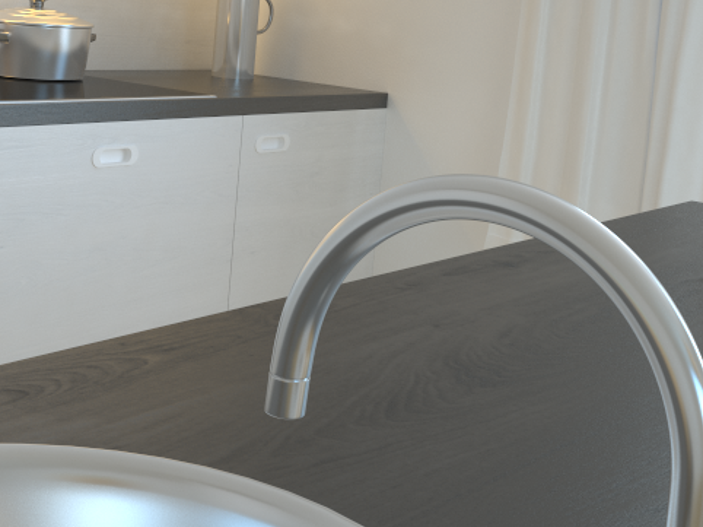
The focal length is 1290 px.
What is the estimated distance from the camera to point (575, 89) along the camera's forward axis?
3.00 meters

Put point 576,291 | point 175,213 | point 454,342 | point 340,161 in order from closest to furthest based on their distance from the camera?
point 454,342
point 576,291
point 175,213
point 340,161

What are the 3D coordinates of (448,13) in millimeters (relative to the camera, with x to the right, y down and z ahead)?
(249, -636, 3261)

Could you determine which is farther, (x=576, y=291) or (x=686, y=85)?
(x=686, y=85)

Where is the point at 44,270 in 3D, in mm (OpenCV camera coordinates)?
(-595, 14, 2510)

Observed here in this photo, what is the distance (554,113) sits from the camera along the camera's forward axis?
10.00ft

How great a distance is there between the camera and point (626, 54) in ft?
9.60

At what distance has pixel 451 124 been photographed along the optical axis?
10.8 feet

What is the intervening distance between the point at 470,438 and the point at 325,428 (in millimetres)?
88

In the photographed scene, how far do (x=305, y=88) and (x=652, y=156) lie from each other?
3.03 ft

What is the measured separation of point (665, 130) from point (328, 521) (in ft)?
7.68

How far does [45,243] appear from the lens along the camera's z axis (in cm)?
250

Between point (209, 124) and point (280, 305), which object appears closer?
point (280, 305)

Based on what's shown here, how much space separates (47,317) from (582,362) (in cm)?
172

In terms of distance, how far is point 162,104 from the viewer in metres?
2.69

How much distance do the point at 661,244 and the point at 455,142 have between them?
5.89 feet

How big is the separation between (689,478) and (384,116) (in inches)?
121

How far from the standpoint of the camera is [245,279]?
304 cm

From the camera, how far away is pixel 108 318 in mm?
2687

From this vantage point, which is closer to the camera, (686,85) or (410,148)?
(686,85)

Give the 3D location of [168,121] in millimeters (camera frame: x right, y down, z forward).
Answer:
(-388, -298, 2714)

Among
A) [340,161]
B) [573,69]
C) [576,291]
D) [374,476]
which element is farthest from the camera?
[340,161]

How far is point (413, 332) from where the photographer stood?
3.42ft
